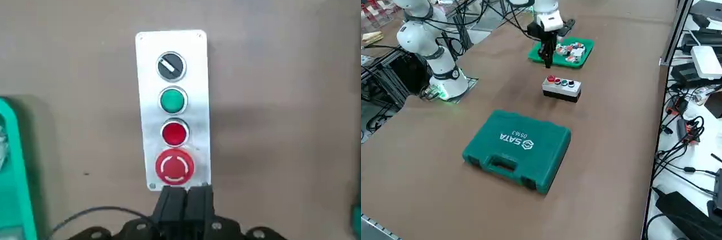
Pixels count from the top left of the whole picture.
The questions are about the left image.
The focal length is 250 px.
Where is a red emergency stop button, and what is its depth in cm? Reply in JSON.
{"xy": [174, 167], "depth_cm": 24.9}
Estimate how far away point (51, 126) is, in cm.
33.2
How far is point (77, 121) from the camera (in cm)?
33.0
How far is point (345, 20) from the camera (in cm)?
30.0
